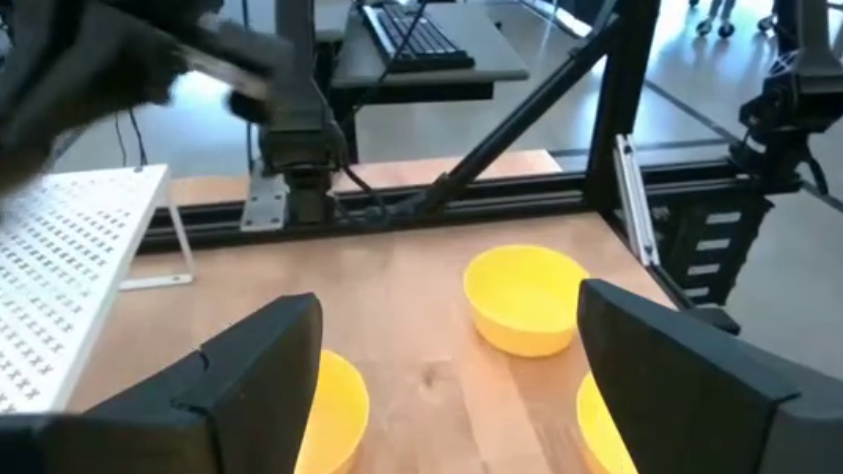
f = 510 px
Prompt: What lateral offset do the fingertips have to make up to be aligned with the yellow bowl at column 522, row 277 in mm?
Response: right 114

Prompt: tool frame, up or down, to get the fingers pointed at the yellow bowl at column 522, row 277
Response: down

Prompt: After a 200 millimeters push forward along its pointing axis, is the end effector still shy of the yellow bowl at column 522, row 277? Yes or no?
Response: yes

